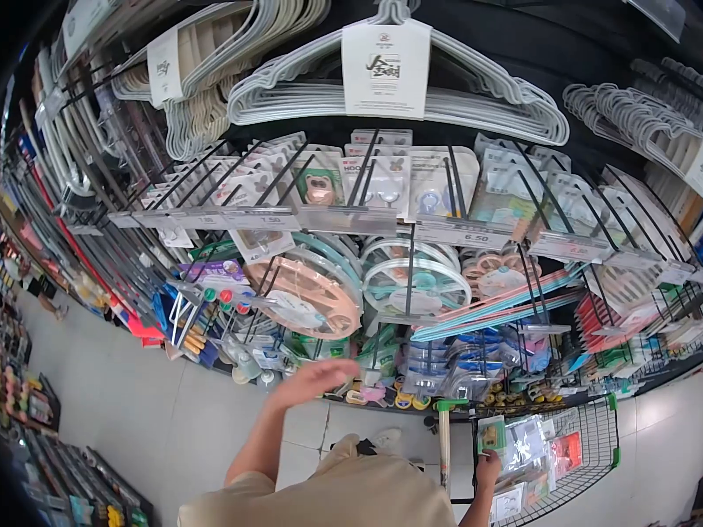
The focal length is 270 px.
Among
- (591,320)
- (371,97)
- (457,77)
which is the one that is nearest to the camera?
(371,97)

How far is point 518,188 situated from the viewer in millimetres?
399

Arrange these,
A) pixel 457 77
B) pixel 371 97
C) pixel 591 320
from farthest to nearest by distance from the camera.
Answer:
1. pixel 591 320
2. pixel 457 77
3. pixel 371 97

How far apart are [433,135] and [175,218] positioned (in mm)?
538

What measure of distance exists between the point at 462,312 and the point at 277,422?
542mm

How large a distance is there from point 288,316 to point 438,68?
742 mm

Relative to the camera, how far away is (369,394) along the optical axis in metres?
1.171

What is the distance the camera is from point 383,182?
0.452 meters

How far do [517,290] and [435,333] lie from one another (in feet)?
0.887

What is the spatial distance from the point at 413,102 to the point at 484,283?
58.7cm

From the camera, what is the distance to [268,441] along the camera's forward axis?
0.381 meters

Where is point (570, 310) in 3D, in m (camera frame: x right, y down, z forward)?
(0.976, 0.207, 0.904)

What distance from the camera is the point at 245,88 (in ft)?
0.898

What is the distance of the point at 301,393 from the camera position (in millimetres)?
406

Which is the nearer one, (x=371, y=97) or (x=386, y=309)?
(x=371, y=97)

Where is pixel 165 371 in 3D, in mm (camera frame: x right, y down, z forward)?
(-1533, 847, 1675)

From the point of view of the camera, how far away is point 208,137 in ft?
1.310

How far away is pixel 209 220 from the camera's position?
322 millimetres

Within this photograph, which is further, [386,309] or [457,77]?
[386,309]

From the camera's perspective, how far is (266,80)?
10.59 inches

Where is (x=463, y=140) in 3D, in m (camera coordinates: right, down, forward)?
(0.244, -0.277, 0.518)

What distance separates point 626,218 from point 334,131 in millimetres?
666
